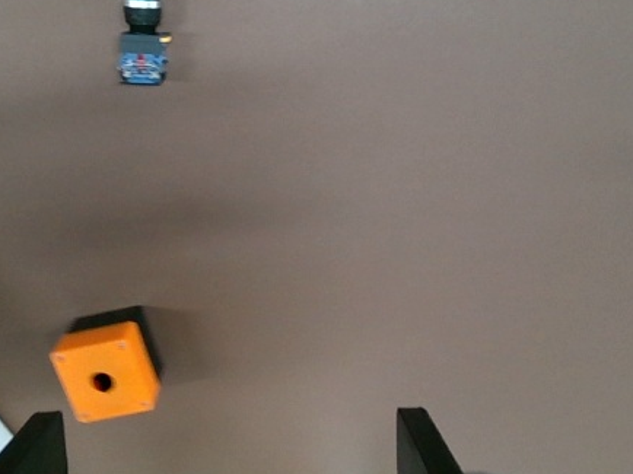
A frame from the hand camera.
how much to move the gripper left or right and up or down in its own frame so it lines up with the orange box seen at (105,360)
13.2 cm to the left / 11.1 cm down

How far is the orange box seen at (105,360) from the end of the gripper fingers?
37.3 cm

